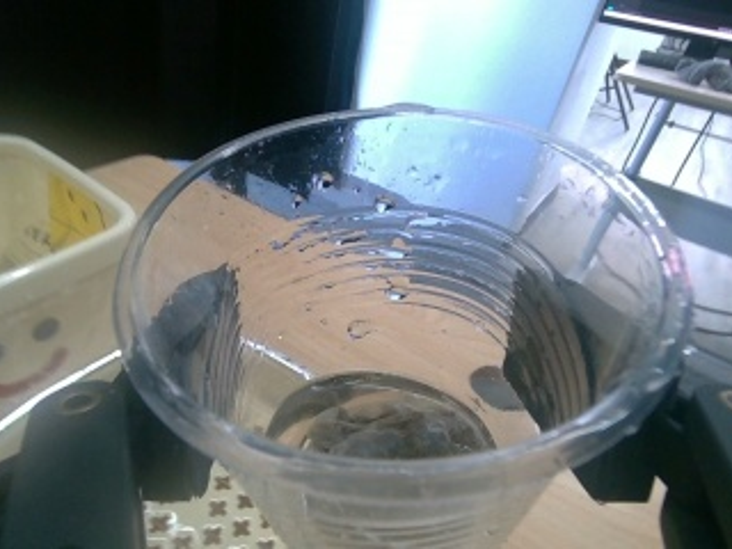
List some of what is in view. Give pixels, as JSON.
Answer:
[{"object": "clear ribbed plastic cup", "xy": [399, 330]}]

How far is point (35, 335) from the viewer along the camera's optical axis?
0.781 feet

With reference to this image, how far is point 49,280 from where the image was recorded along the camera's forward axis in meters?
0.228

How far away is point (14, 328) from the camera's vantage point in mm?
226

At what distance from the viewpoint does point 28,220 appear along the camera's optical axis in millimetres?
335

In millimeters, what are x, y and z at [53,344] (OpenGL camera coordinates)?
(-165, -37, -250)

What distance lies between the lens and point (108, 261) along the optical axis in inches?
9.98

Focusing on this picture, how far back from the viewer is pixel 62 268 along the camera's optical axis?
23.1 cm

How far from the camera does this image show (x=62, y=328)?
0.824ft

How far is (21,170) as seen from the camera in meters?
0.321
